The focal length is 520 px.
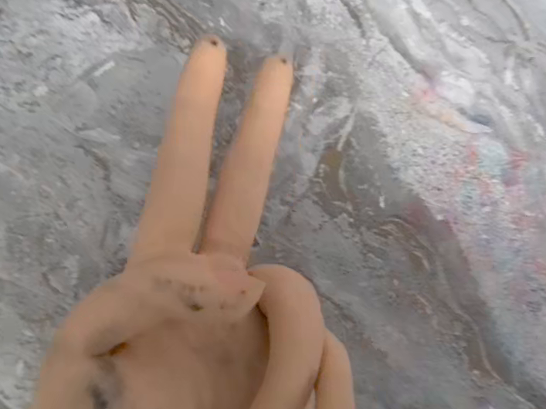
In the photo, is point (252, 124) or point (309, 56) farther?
point (309, 56)

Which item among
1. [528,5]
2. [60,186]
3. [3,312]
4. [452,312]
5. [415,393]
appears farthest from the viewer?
[528,5]

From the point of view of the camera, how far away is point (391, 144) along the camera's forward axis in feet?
0.862

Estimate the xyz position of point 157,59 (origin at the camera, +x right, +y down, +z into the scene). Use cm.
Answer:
(-4.9, -5.5, 22.5)

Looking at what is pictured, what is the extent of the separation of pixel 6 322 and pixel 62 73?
0.093 metres

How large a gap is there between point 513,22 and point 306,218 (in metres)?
0.182

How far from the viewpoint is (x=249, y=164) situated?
18.9 centimetres

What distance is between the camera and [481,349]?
0.251 m

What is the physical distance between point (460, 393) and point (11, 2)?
24.7cm

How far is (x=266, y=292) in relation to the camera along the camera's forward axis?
158 millimetres

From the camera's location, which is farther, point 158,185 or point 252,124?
point 252,124

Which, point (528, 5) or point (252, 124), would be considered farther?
point (528, 5)

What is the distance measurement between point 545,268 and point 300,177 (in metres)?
0.146

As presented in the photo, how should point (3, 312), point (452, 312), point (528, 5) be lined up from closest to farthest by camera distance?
point (3, 312), point (452, 312), point (528, 5)

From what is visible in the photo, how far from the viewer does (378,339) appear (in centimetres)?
22.9

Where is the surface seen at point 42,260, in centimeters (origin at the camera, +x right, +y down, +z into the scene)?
(-8.5, 2.0, 18.3)

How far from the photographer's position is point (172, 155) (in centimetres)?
18.0

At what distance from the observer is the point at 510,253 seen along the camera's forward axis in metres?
0.275

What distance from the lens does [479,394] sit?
0.243 metres

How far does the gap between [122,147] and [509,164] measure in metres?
0.204

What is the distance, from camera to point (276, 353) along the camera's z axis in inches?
5.95

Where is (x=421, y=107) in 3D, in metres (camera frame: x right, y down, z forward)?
(0.074, -0.044, 0.277)

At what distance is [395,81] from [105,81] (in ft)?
0.469
